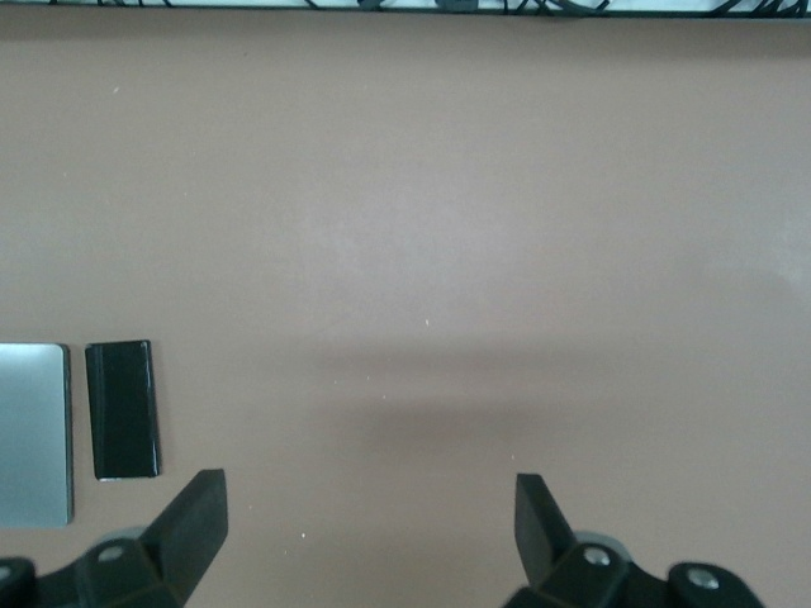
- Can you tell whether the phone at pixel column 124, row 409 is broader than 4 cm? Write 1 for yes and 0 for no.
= 1
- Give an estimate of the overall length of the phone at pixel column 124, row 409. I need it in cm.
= 15.6
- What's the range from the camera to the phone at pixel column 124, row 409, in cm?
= 55.4
